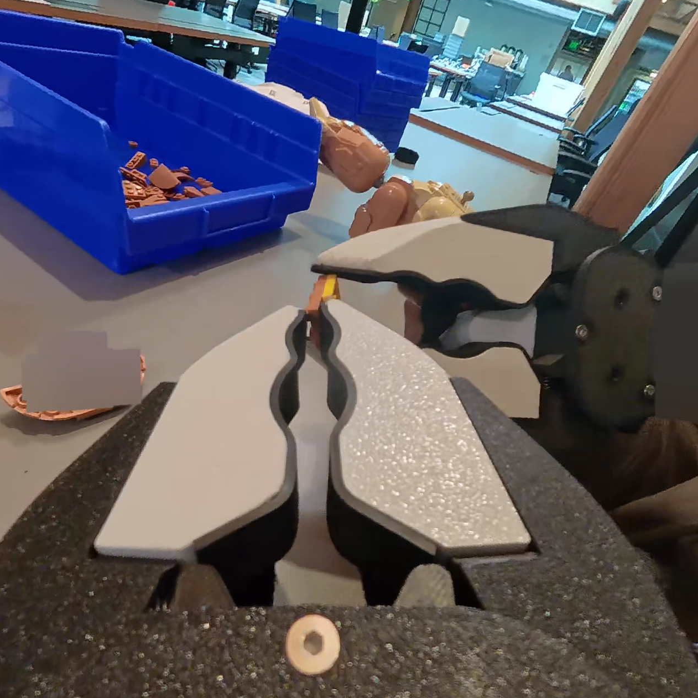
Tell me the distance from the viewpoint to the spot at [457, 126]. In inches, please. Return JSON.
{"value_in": 72.5}

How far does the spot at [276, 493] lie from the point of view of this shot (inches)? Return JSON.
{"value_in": 2.8}

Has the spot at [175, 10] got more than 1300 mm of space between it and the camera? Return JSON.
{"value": true}

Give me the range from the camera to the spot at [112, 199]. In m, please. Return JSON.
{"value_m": 0.255}

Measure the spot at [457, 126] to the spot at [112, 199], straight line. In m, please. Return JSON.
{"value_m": 1.880}

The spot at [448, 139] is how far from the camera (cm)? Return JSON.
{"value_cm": 165.0}

